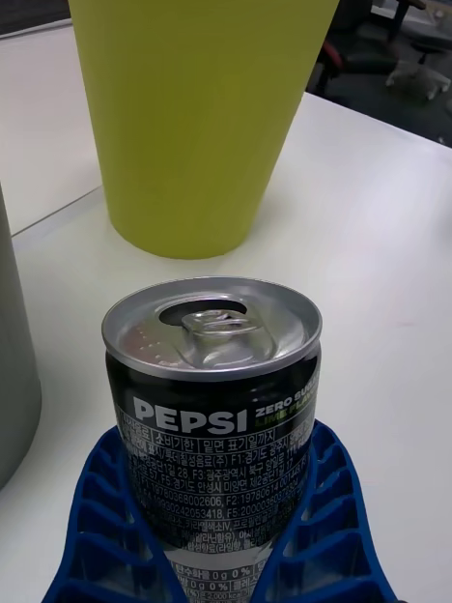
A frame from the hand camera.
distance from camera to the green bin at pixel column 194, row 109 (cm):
25.3
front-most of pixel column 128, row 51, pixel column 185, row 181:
pixel column 128, row 51
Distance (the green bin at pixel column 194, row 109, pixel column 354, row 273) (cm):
23.1
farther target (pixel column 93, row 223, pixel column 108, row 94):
pixel column 93, row 223
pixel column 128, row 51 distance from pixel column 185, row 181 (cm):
9.4
